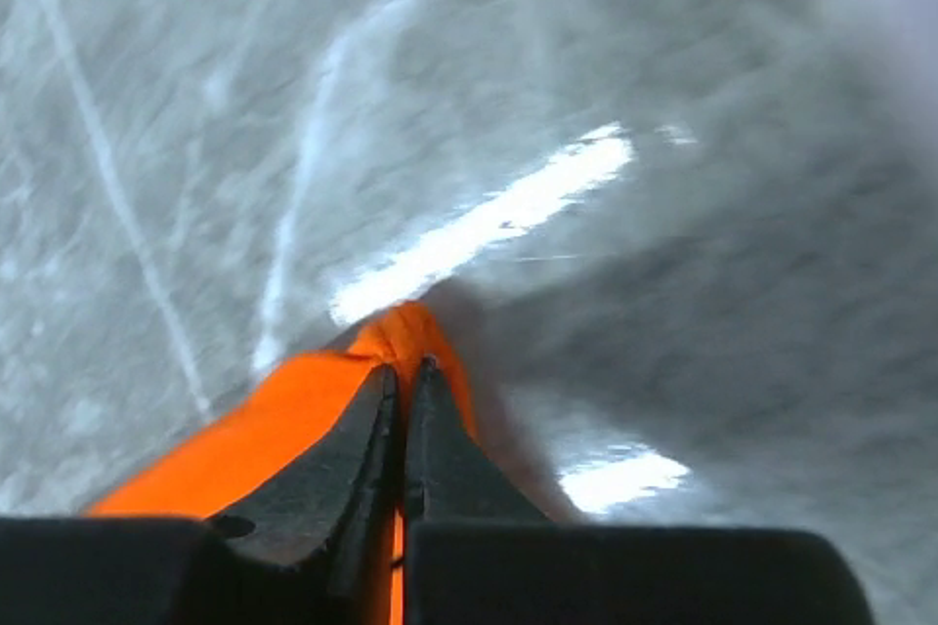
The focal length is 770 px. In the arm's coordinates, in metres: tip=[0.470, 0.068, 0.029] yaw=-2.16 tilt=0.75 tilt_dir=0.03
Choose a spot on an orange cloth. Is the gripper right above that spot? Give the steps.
Orange cloth: pixel (213, 469)
Where the gripper would land: (437, 370)
Gap right in the picture ≈ -0.063 m
Gap up in the picture ≈ -0.039 m
Picture right, in the arm's axes = (cos(yaw), sin(yaw)) = (cos(-2.16), sin(-2.16)) = (-0.556, -0.831)
Picture up, in the arm's axes = (-sin(yaw), cos(yaw)) = (0.831, -0.556)
Move = gap right * picture right + gap up * picture up = -0.063 * (-0.556, -0.831) + (-0.039) * (0.831, -0.556) = (0.003, 0.074) m
Goal = tip + move = (0.470, 0.068) + (0.003, 0.074) = (0.473, 0.142) m
Length of the move = sqrt(0.003^2 + 0.074^2) = 0.074 m
Lined up (within 0.02 m)? 0.074 >= 0.02, so no
